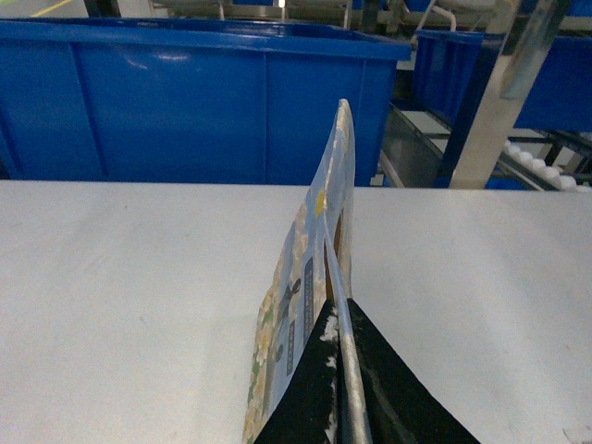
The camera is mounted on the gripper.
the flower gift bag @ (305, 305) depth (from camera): 13.0cm
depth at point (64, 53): 36.3cm
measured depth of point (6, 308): 25.6cm
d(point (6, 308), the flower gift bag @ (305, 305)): 24.4cm
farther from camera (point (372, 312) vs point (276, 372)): point (372, 312)
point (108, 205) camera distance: 34.2cm
